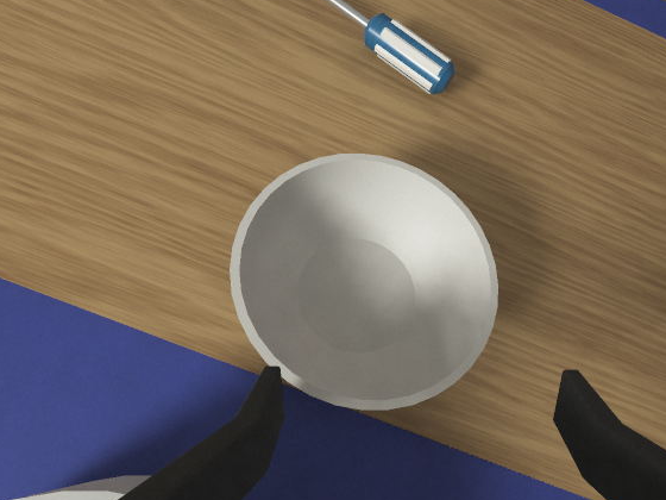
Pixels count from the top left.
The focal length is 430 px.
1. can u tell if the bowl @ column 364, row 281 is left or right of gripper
left
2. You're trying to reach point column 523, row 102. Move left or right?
right
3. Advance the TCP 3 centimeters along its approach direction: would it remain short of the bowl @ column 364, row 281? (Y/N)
Y
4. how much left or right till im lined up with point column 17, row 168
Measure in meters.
0.154 meters to the left
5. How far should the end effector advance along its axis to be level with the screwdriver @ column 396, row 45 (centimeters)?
14.5 centimeters
